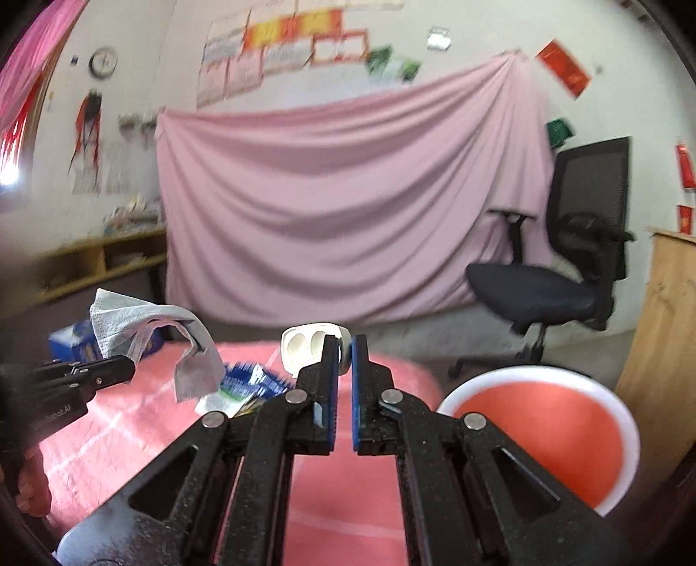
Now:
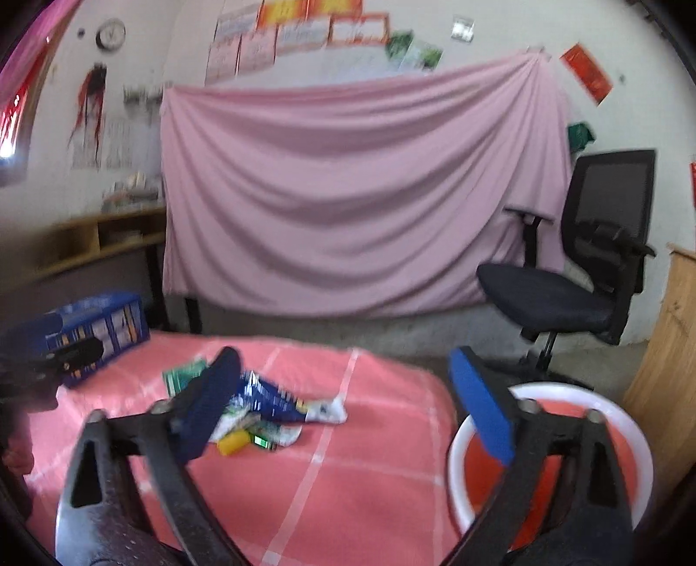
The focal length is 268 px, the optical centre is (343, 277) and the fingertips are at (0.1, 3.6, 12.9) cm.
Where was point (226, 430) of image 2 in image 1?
[233, 413]
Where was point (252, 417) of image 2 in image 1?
[258, 401]
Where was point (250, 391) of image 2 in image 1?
[254, 380]
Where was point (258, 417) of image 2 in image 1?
[263, 401]
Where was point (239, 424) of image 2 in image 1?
[245, 408]
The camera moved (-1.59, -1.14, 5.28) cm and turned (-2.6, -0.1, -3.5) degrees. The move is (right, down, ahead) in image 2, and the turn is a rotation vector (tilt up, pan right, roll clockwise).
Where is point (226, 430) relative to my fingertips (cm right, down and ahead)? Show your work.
Match in image 1: (233, 413)
Lens distortion: too large to triangulate
Estimated depth ≈ 19.1 cm
Right of the camera ≈ -10.3 cm
Down from the camera ≈ 13.5 cm
From the fingertips = (right, down, depth) − fingertips = (-10.3, 13.5, 19.1) − (0.1, 3.6, 12.9) = (-10.4, 9.9, 6.2) cm
Between the fingers? no
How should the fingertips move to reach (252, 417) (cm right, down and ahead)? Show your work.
Match in image 1: (258, 401)
Lens distortion: too large to triangulate
Estimated depth ≈ 21.5 cm
Right of the camera ≈ -8.4 cm
Down from the camera ≈ 13.0 cm
From the fingertips = (right, down, depth) − fingertips = (-8.4, 13.0, 21.5) − (0.1, 3.6, 12.9) = (-8.5, 9.4, 8.6) cm
Between the fingers? no
